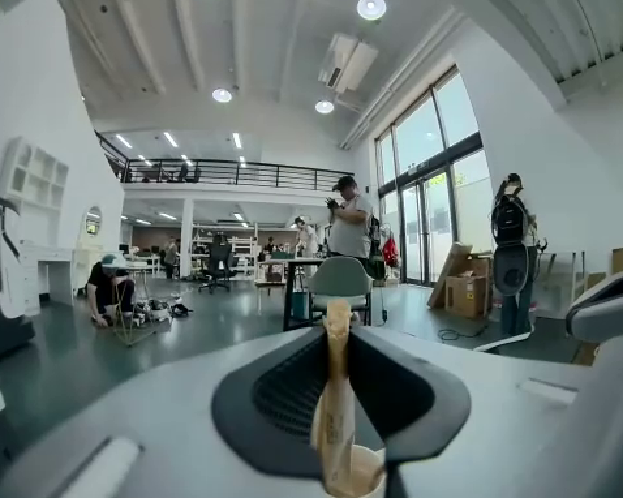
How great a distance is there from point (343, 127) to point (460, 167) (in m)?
4.928

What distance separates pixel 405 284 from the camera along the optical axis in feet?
13.963

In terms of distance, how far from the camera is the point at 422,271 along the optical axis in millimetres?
3848

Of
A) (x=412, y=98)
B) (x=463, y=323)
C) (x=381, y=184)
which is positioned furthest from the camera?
(x=381, y=184)

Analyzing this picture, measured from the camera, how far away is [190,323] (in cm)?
209.4

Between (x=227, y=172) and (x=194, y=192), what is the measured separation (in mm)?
1229

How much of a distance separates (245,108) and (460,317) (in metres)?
7.924

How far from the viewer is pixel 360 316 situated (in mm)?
2284

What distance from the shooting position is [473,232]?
263.9cm

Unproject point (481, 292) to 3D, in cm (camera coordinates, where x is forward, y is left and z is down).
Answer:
(176.2, -192.1, 55.1)

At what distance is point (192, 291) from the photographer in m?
3.902

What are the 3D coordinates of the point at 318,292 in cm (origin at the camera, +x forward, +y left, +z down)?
(138.9, -4.8, 31.1)

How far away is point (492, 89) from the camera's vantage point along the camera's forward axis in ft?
5.276

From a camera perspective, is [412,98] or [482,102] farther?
[412,98]

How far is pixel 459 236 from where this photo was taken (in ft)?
9.622

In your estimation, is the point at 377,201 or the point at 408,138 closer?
the point at 408,138

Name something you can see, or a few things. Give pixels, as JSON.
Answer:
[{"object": "toothbrush", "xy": [335, 424]}]

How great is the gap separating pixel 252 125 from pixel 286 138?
1.262 m
